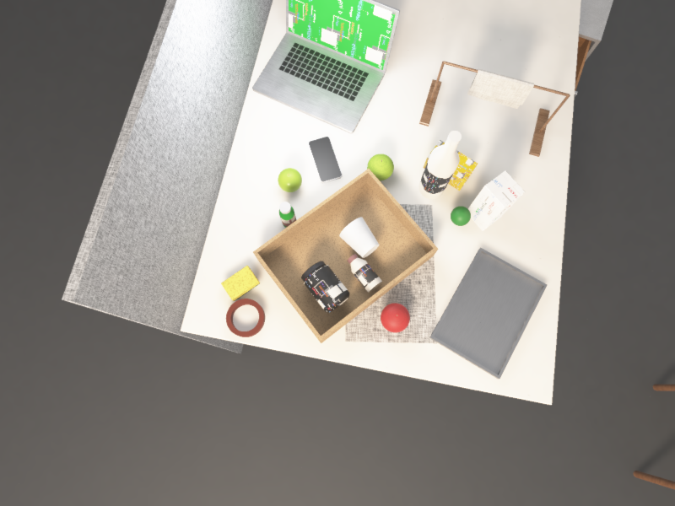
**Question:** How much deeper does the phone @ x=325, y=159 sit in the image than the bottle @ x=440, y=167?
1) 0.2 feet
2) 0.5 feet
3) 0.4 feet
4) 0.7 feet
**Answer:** 4

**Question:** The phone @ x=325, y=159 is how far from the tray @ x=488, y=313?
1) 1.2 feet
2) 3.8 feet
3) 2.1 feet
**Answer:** 3

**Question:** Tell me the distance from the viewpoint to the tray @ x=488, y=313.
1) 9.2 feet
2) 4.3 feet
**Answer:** 2

